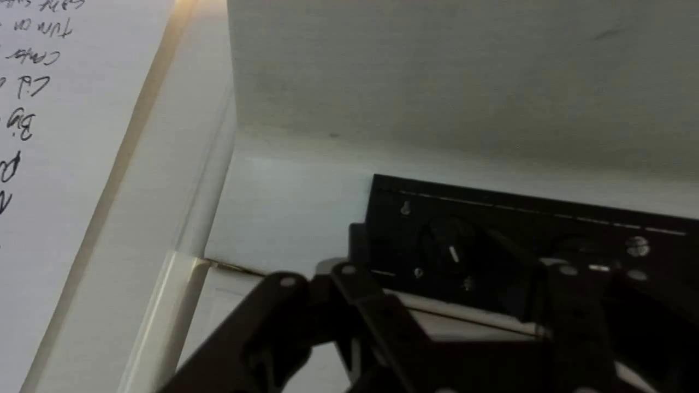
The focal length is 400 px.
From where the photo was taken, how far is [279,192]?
0.197 metres

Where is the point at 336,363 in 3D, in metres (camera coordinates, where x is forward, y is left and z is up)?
(0.177, 0.007, -0.072)

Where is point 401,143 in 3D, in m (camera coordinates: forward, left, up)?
(0.178, -0.022, 0.025)

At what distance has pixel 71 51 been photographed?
266 mm

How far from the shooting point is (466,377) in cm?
7.8

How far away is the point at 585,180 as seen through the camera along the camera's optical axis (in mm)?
163

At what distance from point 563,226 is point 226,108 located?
0.610 ft

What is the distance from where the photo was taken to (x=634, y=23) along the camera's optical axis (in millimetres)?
114

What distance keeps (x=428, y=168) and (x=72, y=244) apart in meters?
0.199

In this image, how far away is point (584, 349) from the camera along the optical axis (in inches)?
3.24

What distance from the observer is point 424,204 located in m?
0.176

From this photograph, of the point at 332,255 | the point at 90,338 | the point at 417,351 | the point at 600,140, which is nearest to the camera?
the point at 417,351

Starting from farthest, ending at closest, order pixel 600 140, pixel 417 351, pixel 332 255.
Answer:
pixel 332 255, pixel 600 140, pixel 417 351

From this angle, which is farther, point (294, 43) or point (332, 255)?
point (332, 255)

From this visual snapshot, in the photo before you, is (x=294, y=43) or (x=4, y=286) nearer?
(x=294, y=43)

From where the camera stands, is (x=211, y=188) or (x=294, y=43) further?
(x=211, y=188)

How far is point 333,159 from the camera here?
0.191 metres

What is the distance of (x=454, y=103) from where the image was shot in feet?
0.504

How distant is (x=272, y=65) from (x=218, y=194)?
8.6 cm

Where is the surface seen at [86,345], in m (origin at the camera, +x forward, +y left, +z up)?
(0.205, 0.136, -0.075)

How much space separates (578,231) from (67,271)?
25.4cm

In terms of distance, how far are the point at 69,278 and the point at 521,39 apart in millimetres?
246

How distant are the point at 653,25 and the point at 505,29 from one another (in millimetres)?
39
